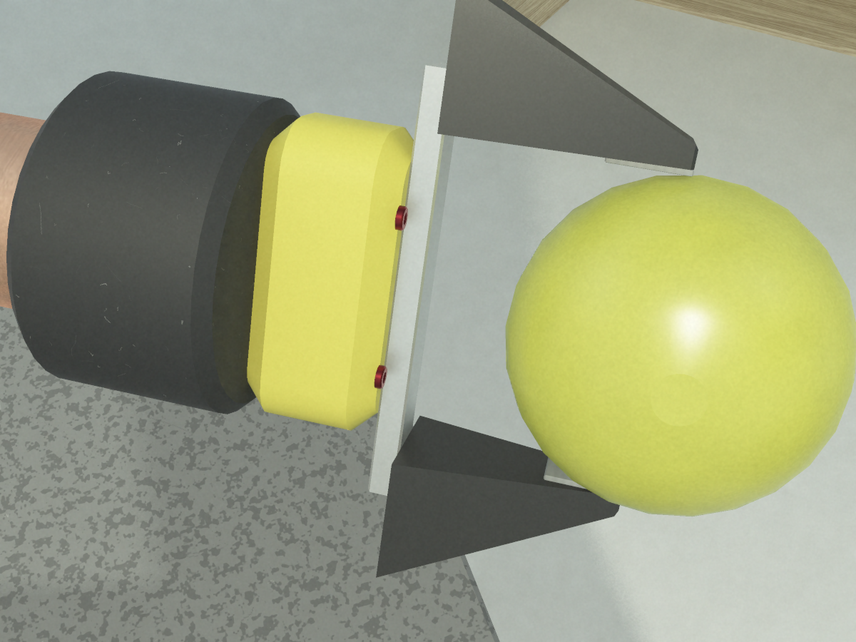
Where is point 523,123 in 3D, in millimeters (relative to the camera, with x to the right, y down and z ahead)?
(18, -37, 185)

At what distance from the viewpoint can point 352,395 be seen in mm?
205

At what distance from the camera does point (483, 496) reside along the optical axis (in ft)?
0.687

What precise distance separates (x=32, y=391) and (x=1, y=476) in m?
0.034

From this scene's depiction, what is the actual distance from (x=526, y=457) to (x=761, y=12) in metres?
1.858

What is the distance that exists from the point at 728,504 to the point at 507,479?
0.047m

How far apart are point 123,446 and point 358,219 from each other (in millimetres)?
196

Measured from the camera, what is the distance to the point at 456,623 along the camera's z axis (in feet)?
1.047

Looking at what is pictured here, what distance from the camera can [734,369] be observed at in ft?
0.545

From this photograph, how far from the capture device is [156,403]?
362 mm

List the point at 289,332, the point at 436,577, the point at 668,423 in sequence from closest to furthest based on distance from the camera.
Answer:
the point at 668,423, the point at 289,332, the point at 436,577

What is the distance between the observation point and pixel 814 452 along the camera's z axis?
0.595 ft

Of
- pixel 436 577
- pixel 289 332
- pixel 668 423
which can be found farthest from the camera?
pixel 436 577

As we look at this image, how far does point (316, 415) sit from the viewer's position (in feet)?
0.686

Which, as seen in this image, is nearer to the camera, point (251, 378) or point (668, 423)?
point (668, 423)

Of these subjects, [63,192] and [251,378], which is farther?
[251,378]

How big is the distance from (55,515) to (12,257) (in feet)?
0.571

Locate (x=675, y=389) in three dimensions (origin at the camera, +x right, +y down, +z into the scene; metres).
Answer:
(0.042, 0.012, 0.168)

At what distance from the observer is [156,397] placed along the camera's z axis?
0.209 metres

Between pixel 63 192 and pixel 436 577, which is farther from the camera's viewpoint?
pixel 436 577

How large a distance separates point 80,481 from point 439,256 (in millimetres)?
1225

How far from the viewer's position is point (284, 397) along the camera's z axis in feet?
0.683

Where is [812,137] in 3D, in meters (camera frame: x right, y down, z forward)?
(0.664, -0.317, 1.707)
